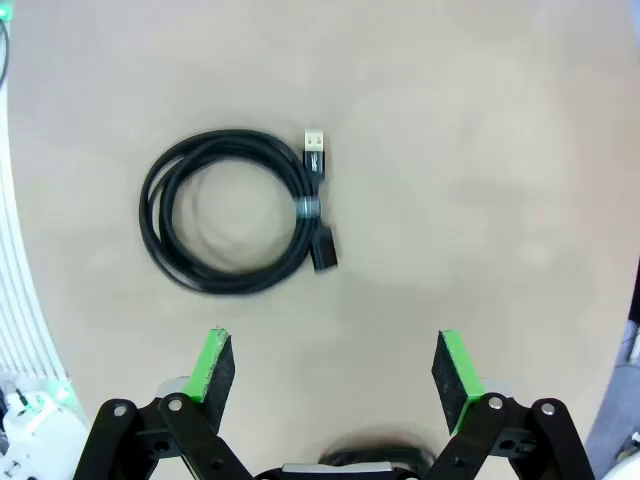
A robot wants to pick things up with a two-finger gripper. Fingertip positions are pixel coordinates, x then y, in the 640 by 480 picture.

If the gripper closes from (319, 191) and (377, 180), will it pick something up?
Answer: No

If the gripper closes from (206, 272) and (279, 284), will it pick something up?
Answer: No

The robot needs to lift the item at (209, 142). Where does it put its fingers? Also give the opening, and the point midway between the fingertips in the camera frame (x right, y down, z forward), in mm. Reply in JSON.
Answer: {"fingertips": [[278, 207], [336, 200]], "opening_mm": 40, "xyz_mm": [-10, -31, 246]}

